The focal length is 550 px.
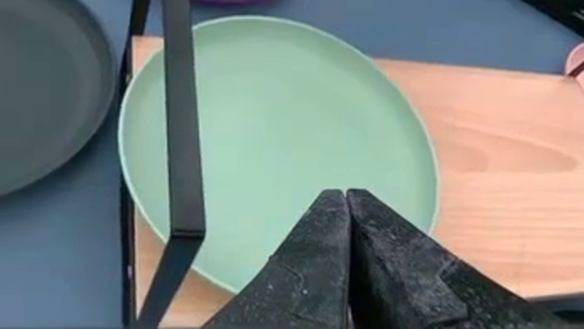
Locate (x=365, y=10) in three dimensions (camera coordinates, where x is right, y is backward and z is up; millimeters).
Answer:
(74, -536, 154)

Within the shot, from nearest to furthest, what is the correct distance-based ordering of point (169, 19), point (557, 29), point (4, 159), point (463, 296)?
point (463, 296) → point (169, 19) → point (4, 159) → point (557, 29)

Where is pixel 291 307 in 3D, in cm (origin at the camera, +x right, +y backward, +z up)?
(0.0, -6.2, -1.6)

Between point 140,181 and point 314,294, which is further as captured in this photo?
point 140,181

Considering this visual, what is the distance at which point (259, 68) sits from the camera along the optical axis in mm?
387

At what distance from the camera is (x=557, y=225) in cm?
41.9

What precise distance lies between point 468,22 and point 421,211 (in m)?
0.32

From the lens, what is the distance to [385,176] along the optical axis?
1.204ft

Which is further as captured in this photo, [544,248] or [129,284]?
[544,248]

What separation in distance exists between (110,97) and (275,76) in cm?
11.5

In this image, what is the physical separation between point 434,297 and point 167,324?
251 millimetres

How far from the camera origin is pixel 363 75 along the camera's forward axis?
38.6 cm

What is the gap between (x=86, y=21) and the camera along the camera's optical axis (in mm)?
391

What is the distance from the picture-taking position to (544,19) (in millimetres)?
640

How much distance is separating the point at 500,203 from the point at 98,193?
0.943ft

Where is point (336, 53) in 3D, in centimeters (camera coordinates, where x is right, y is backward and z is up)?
(3.2, -38.7, 8.0)

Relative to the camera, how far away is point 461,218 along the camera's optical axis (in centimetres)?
39.2

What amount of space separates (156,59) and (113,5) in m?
0.14

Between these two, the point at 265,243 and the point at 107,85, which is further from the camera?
the point at 107,85

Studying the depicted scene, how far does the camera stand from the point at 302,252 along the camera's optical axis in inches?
2.99

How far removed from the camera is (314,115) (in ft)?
1.28

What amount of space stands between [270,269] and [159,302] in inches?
6.91

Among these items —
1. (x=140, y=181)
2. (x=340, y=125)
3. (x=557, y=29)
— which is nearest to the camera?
(x=140, y=181)
